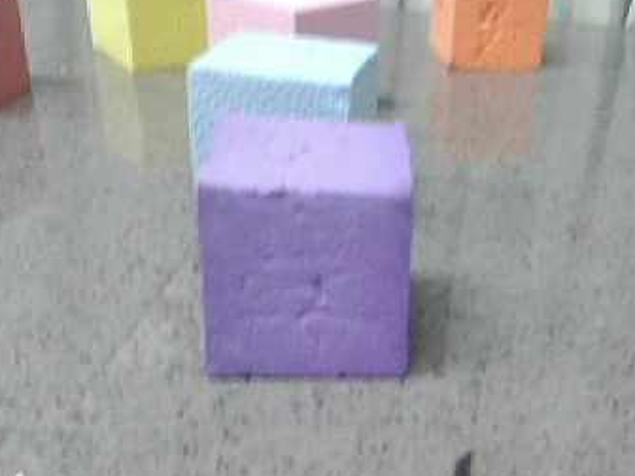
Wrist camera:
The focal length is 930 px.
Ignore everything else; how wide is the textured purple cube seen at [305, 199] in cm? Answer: 5.7
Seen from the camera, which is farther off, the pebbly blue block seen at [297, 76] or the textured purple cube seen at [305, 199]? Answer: pebbly blue block
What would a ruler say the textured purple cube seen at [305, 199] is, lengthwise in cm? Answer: 8.0
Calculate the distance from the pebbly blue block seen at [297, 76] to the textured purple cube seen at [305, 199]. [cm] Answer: 10.6
